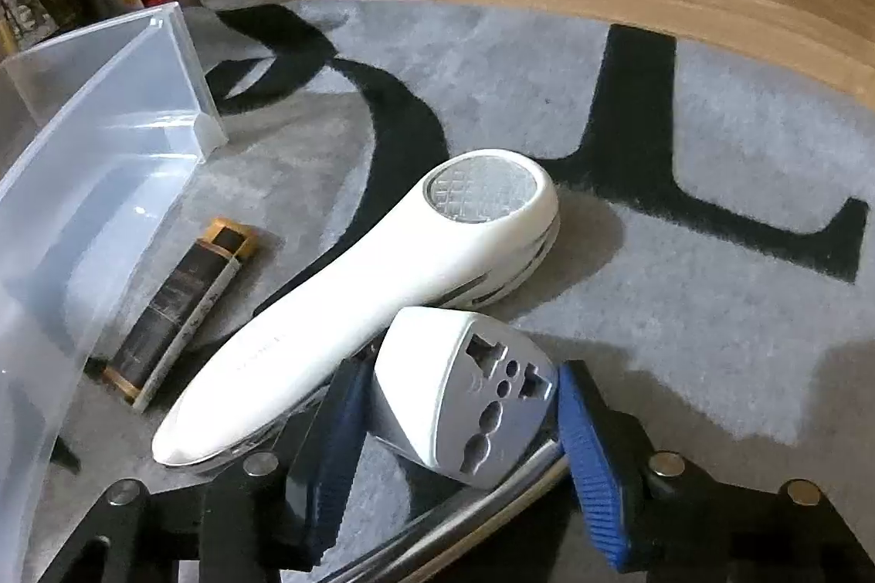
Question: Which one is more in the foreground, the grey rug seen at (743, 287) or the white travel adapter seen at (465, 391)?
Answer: The nearer one is the white travel adapter.

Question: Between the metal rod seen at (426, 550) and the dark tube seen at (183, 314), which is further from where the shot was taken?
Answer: The dark tube, by depth.

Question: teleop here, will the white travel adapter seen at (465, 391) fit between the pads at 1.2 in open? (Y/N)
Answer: N

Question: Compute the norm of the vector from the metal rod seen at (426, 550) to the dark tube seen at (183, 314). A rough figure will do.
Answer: Approximately 0.11 m.

